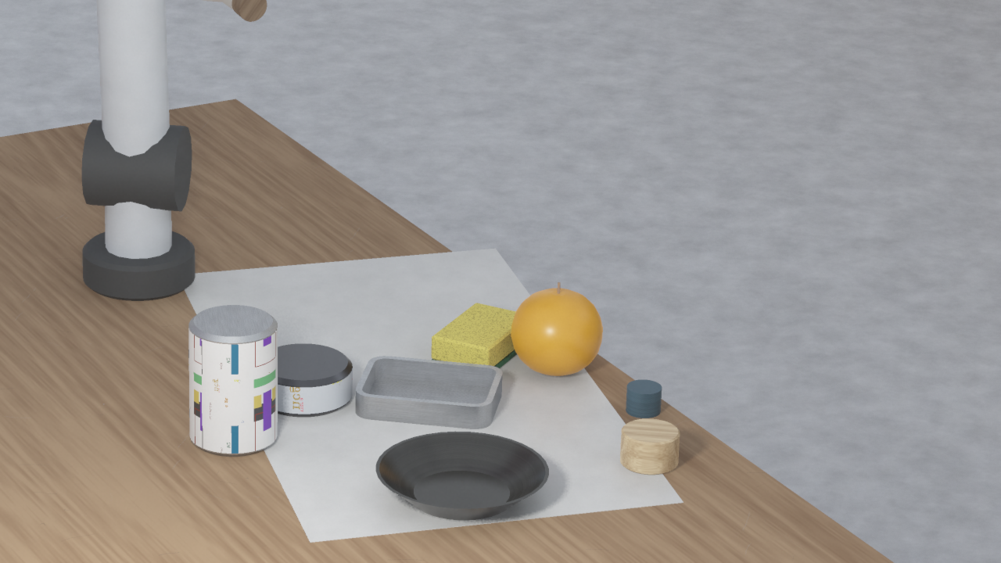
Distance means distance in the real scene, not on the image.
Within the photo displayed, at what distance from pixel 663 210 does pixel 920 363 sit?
70.7 cm

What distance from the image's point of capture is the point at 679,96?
19.844 feet

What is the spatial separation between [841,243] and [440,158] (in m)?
0.761

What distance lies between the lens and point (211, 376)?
2.672 m

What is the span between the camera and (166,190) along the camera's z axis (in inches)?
116.47

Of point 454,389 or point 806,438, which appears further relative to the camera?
point 806,438

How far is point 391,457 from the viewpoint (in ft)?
8.727

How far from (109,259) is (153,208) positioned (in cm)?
6.5

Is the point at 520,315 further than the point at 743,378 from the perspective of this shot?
No

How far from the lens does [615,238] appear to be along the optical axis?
5.390 metres

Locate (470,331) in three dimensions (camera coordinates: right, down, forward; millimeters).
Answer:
(-27, 45, 2880)

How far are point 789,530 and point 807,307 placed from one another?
2.556 meters

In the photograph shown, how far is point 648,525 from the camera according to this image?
2611 mm

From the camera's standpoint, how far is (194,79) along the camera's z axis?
6.055 metres

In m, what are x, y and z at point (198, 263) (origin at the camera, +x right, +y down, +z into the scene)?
(-0.289, -0.018, 3.084)

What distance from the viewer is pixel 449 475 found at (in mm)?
2672

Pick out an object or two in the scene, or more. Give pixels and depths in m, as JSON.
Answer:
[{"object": "can", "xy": [312, 380], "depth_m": 2.763}, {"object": "cylinder", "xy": [644, 399], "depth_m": 2.788}]

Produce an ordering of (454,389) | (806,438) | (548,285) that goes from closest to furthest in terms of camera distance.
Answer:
(454,389) < (806,438) < (548,285)
